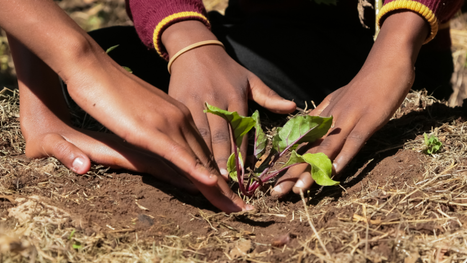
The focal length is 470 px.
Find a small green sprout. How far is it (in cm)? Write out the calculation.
Position in the image: (278, 148)
Edges: (233, 145), (331, 161)
Apparent span = √((331 - 233)² + (161 - 145)²) = 99 px
Real span ≈ 7.4 cm
Distance = focal length · real span / apparent span = 470 · 7.4 / 99 = 35.1 cm
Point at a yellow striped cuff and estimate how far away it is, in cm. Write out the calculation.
Position in the image: (167, 24)
Edges: (153, 40), (196, 12)
Apparent span = √((196 - 153)² + (40 - 12)²) = 51 px
Real span ≈ 4.9 cm
Distance = focal length · real span / apparent span = 470 · 4.9 / 51 = 45.2 cm
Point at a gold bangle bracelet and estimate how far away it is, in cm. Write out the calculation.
Position in the image: (190, 48)
Edges: (168, 62), (218, 40)
Apparent span = √((218 - 168)² + (62 - 40)²) = 55 px
Real span ≈ 4.9 cm
Distance = focal length · real span / apparent span = 470 · 4.9 / 55 = 41.9 cm
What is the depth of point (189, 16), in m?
0.45
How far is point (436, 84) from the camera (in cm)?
54.2
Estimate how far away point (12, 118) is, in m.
0.44
